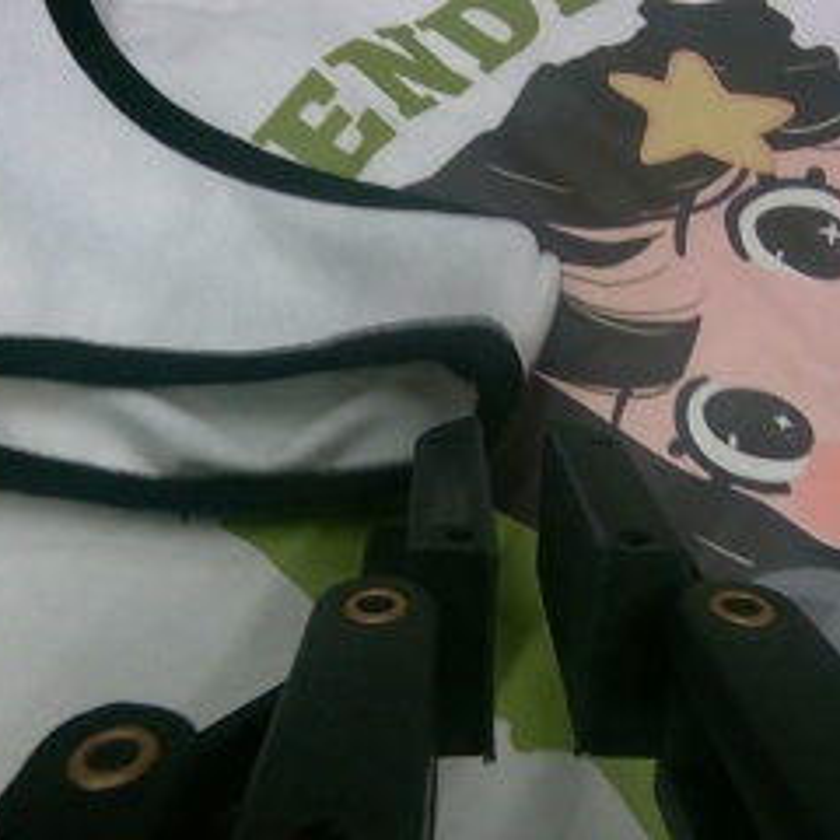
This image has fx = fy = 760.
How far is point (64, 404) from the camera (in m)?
0.126
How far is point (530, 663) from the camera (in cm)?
9.7
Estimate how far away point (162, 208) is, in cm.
14.6
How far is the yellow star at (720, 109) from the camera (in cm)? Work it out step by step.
Real span ≈ 3.3 cm
Opposite edges: (636, 104), (794, 115)
Span in pixels = √((794 - 636)² + (115 - 104)²) = 158 px
Depth = focal length · real span / span in pixels = 760 · 3.3 / 158 = 15.9 cm
